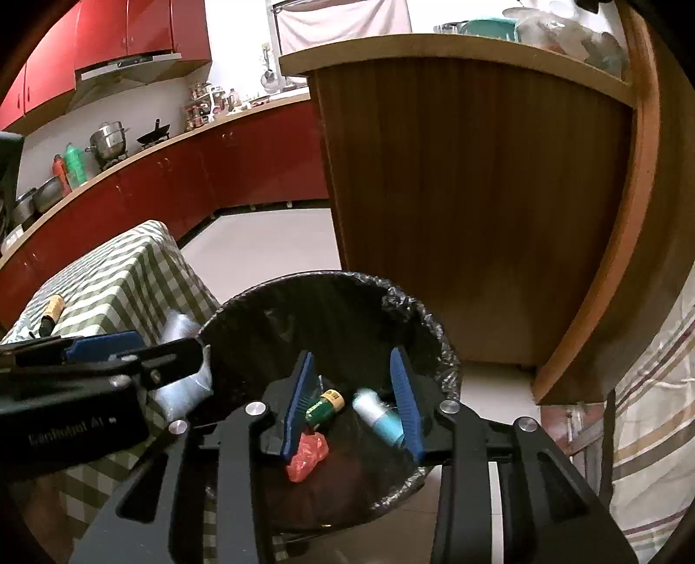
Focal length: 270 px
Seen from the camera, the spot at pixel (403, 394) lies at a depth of 9.1 centimetres.
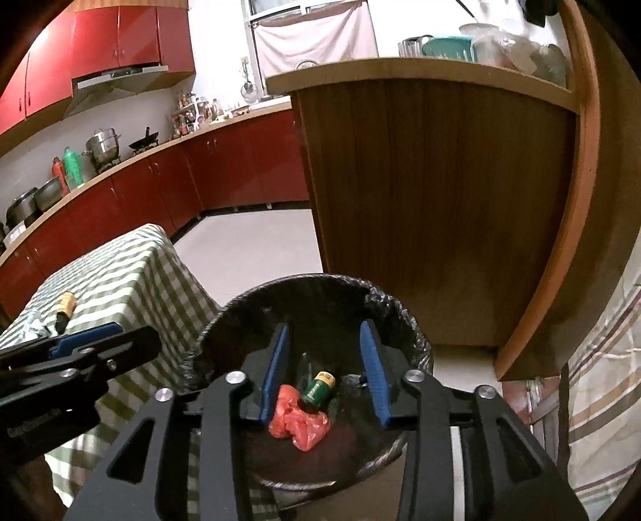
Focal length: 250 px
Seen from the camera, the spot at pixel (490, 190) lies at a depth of 35.5 centimetres.
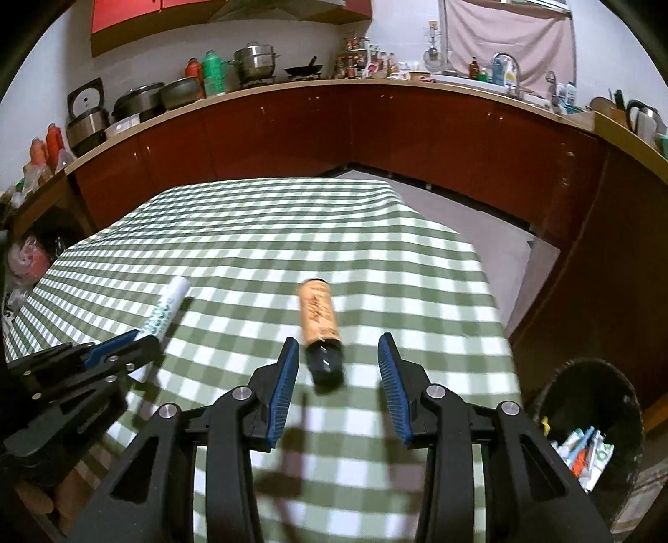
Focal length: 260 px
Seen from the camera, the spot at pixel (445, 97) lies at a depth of 109.4 centimetres.
